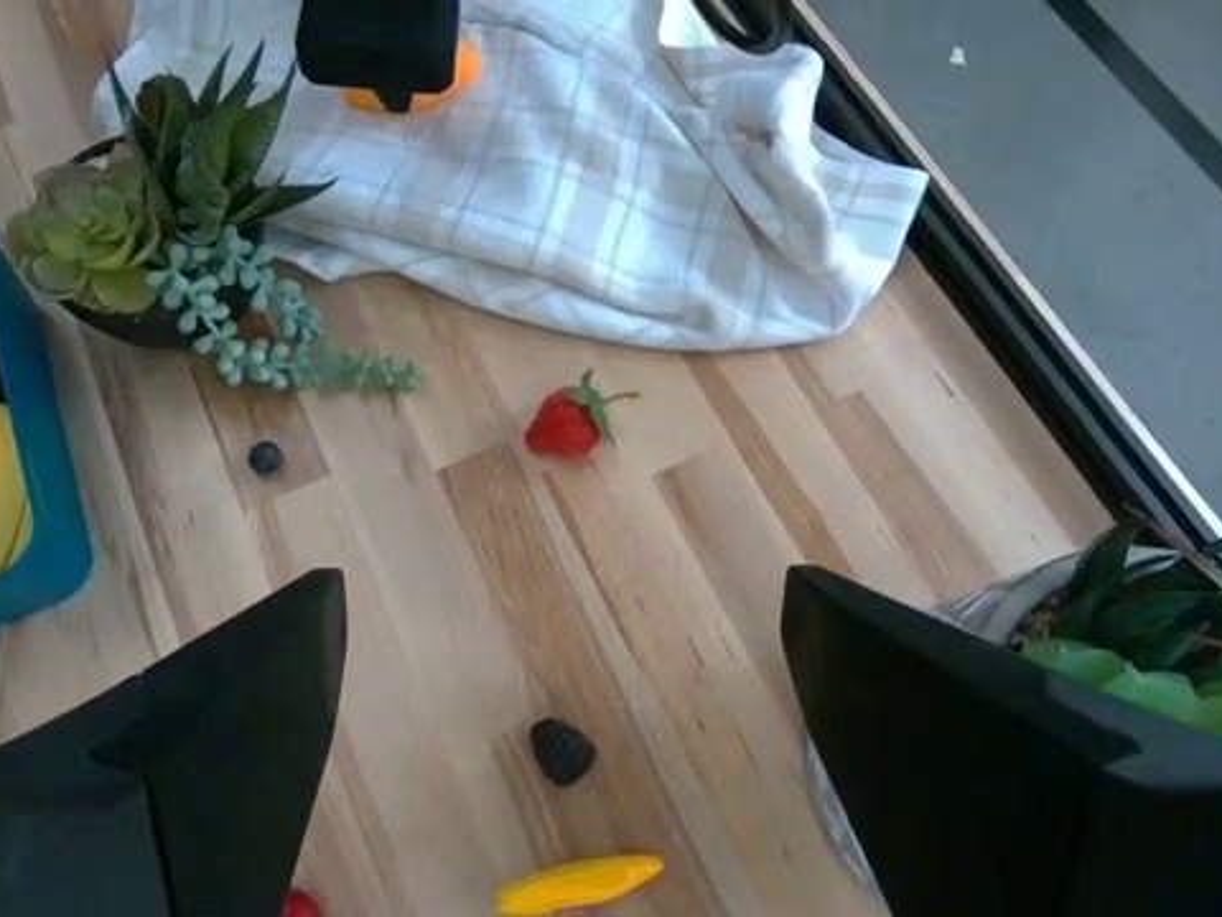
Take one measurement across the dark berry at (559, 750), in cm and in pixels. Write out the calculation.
Actual size ≈ 2.8 cm
Opposite edges: (533, 724), (584, 774)
Size in pixels = √((584 - 533)² + (774 - 724)²) = 71 px
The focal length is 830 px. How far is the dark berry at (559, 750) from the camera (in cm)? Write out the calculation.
Distance = focal length × actual size / size in pixels = 830 × 2.8 / 71 = 32.7 cm
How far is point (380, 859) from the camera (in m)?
0.329
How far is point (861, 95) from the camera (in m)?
0.439
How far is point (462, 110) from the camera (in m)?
0.417
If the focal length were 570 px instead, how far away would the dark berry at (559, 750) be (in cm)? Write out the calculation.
Distance = focal length × actual size / size in pixels = 570 × 2.8 / 71 = 22.5 cm
